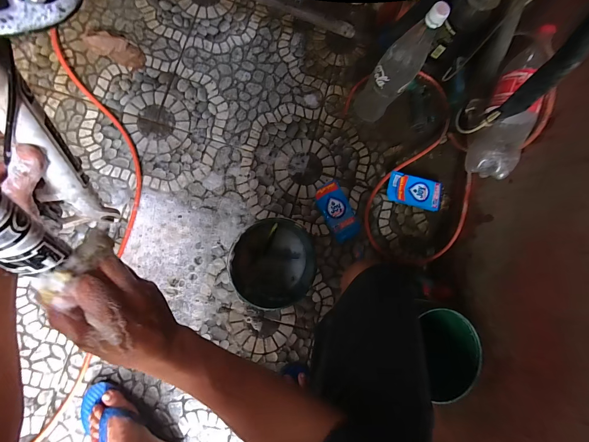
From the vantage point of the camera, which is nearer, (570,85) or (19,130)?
(19,130)

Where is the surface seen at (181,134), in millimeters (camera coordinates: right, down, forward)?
(-292, -222, 701)

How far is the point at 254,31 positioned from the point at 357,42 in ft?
0.962

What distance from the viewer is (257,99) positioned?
2.421 ft

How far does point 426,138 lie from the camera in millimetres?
789

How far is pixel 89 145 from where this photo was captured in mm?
670

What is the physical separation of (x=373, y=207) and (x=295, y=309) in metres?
0.343

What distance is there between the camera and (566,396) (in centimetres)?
37.2

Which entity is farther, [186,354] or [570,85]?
[570,85]

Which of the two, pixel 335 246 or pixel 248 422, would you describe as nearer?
pixel 248 422

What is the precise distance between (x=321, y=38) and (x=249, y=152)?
0.397 metres

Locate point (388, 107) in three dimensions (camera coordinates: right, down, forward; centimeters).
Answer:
(26.6, -31.8, 76.6)

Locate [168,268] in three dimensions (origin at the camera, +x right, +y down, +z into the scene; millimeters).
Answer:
(-306, 114, 659)

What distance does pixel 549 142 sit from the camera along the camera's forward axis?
1.677 feet

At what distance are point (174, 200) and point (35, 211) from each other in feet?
1.270

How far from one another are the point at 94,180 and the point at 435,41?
94.1 centimetres

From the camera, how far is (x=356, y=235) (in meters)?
0.721

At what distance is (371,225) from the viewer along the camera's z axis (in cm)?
73.9

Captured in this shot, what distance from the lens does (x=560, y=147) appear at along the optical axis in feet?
1.581

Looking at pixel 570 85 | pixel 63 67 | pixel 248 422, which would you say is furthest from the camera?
pixel 63 67

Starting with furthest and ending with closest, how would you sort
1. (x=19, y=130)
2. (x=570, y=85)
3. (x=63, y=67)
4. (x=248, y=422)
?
(x=63, y=67)
(x=570, y=85)
(x=248, y=422)
(x=19, y=130)

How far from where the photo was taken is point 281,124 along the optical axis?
2.425 ft

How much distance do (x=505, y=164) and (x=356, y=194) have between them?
1.062ft
